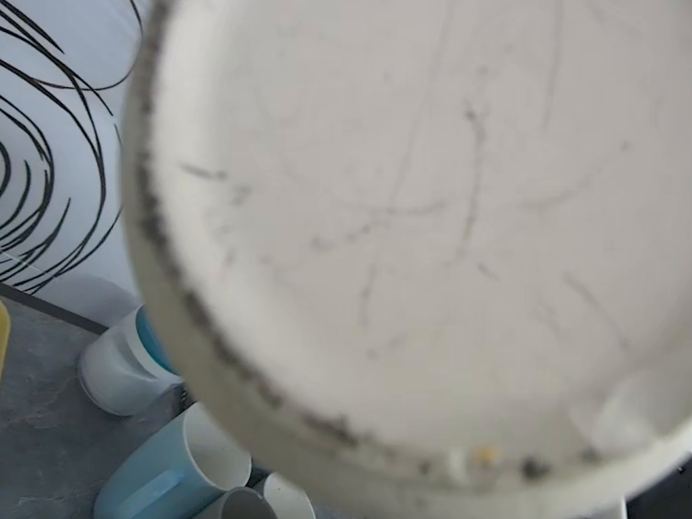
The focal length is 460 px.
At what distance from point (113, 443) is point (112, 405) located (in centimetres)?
3.4

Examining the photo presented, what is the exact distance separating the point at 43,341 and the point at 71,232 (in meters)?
0.105

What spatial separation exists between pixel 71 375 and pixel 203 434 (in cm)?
15.5

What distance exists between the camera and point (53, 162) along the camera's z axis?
0.496m

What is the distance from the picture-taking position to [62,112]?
1.540ft

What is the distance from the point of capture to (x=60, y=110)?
0.468m

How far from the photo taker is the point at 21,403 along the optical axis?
457mm

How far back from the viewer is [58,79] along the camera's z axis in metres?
0.451

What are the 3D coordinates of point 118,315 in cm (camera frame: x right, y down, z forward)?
(-26.3, 6.2, 63.1)

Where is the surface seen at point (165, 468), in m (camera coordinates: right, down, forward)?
(-0.137, 0.155, 0.413)

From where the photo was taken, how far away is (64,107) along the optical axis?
468mm

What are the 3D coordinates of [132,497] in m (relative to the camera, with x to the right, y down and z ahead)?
(-0.151, 0.164, 0.389)

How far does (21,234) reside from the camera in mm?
528

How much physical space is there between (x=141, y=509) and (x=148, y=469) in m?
0.034

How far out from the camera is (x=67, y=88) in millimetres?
458

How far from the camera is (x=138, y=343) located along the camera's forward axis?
1.642ft
